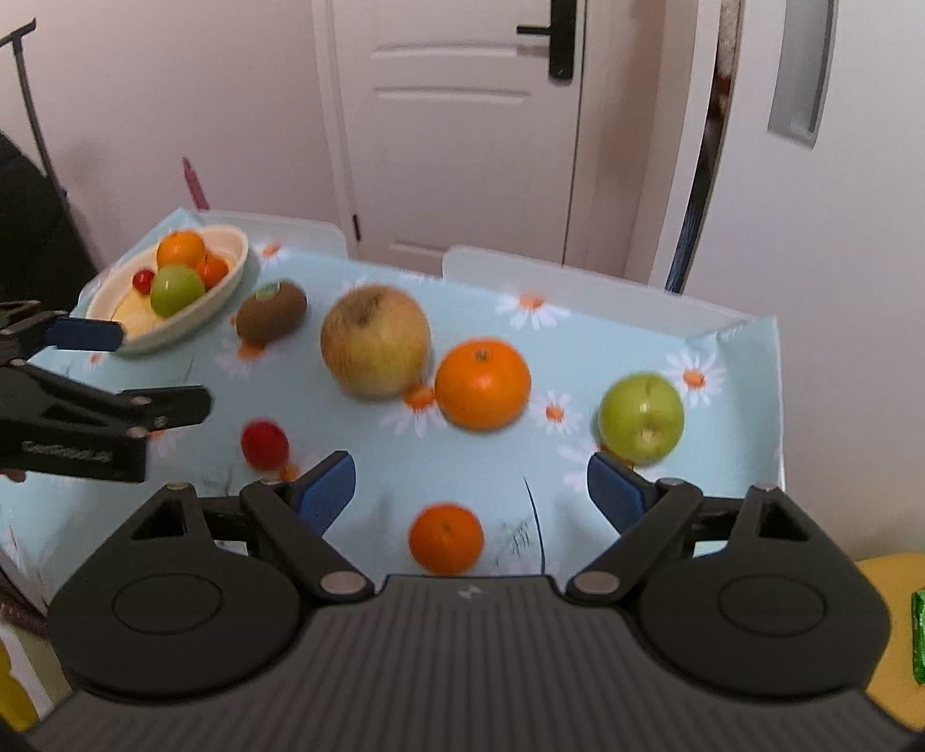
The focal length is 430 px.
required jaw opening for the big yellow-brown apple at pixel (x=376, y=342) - 7.0 centimeters
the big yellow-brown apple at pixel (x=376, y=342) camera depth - 24.8 centimeters
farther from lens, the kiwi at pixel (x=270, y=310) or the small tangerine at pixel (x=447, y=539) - the kiwi
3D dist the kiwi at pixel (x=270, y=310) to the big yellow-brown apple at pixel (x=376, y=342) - 12.4 centimeters
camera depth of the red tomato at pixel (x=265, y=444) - 22.8 centimeters
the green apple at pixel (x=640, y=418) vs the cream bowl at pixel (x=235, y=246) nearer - the green apple
